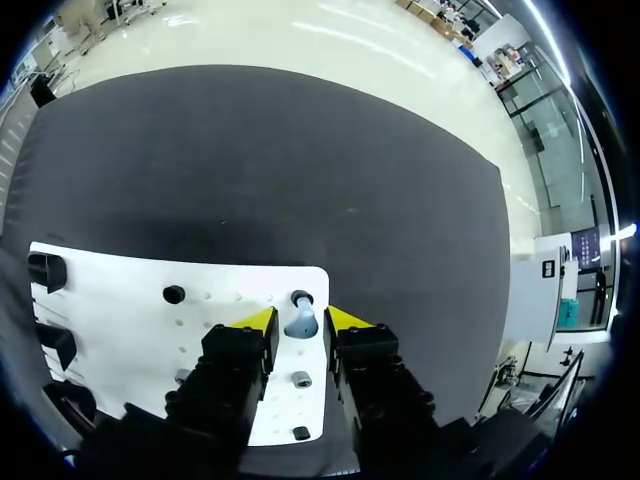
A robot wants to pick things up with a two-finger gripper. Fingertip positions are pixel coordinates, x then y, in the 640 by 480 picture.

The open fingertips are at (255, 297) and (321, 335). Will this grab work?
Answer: Yes

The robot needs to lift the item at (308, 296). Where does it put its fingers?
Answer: [[271, 295], [317, 323]]

